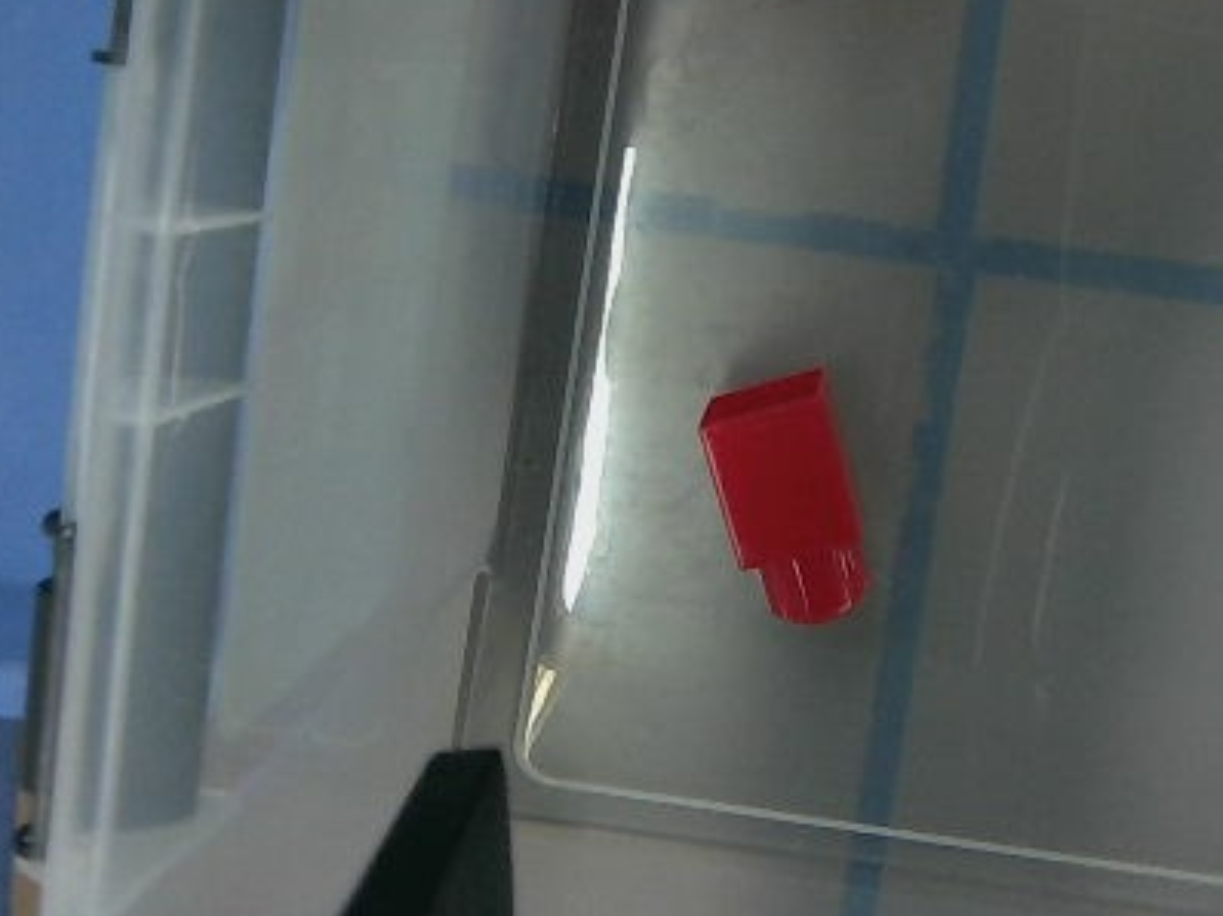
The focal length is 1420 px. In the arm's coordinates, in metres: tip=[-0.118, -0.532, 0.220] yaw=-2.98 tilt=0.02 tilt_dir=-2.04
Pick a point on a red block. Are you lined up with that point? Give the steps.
Red block: at (769, 438)
Spot straight below the gripper: (868, 400)
Offset right in the image ~ -0.024 m
Offset up in the image ~ -0.001 m
Image right, in the arm's axes = (cos(yaw), sin(yaw)) = (cos(-2.98), sin(-2.98)) = (-0.987, -0.161)
Image up, in the arm's axes = (-sin(yaw), cos(yaw)) = (0.161, -0.987)
Move = offset right * image right + offset up * image up = -0.024 * (-0.987, -0.161) + (-0.001) * (0.161, -0.987) = (0.024, 0.005) m
Goal = tip + move = (-0.118, -0.532) + (0.024, 0.005) = (-0.094, -0.527) m
Distance to move = sqrt(0.024**2 + 0.005**2) = 0.025 m
Lined up (within 0.02 m)? 0.025 >= 0.02, so no
